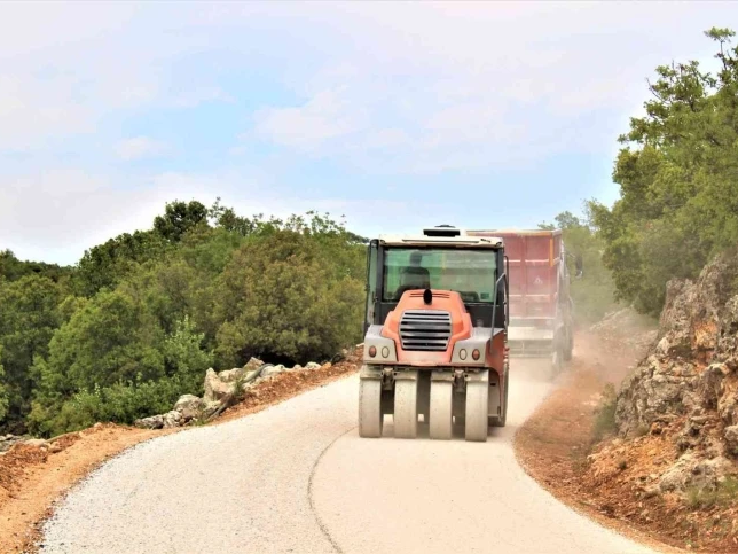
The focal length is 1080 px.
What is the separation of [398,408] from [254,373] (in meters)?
15.5

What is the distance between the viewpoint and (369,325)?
20.3 m

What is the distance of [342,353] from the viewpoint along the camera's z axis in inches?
1515

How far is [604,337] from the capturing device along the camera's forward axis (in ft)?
168

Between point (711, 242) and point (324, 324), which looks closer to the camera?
point (711, 242)

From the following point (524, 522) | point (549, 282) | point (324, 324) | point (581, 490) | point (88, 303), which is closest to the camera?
point (524, 522)

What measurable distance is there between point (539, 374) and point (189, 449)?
52.3 ft

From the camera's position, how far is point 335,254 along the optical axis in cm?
6910

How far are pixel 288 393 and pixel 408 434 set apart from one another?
29.0ft

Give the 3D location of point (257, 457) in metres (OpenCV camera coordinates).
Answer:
(-1.80, 2.90, 17.45)

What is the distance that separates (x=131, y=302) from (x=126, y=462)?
40489 millimetres

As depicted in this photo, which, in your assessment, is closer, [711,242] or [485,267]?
[485,267]

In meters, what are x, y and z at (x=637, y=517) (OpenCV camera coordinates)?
(3.64, 3.26, 14.70)

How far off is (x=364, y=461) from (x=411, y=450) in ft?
4.32

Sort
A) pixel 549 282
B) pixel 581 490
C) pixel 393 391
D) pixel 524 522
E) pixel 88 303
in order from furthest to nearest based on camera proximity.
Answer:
1. pixel 88 303
2. pixel 549 282
3. pixel 393 391
4. pixel 581 490
5. pixel 524 522

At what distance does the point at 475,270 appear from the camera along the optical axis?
20.0m

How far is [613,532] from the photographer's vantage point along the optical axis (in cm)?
1322

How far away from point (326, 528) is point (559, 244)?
74.7 feet

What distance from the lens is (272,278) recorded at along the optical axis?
51.1 meters

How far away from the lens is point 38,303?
235 feet

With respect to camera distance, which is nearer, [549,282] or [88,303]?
[549,282]

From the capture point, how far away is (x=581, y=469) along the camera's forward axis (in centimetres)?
1843

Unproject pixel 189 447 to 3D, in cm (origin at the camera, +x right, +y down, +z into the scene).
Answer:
(-306, 292, 1846)
